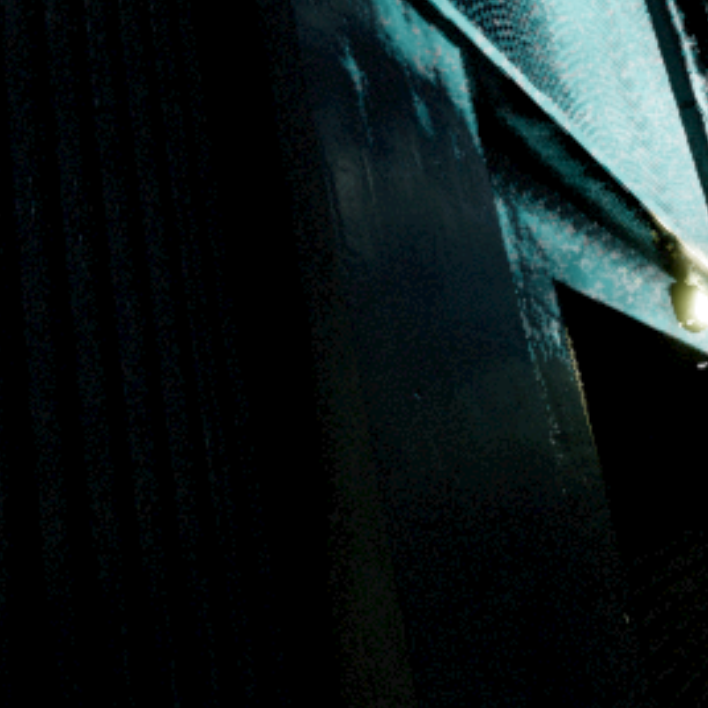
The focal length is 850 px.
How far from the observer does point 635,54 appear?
736 centimetres

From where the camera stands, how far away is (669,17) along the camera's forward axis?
916 centimetres

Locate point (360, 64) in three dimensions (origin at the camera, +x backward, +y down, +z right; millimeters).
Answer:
(-1851, -647, 20)

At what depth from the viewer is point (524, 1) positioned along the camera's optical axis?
169 inches

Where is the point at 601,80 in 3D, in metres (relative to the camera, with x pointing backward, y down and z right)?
(-5.53, -1.84, 1.67)

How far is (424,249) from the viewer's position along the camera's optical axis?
1.87 meters

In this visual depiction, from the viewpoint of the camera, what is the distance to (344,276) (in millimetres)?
1545

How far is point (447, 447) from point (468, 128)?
1057 mm

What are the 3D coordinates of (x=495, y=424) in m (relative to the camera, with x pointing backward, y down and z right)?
(-1.94, 0.16, 0.33)

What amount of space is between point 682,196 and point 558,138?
15.4ft

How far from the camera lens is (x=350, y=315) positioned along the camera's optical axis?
1523 mm

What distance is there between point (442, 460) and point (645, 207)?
2963 mm

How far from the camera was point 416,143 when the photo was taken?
6.55 feet

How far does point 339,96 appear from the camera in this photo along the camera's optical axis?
5.65 ft

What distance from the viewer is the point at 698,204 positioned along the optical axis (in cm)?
817
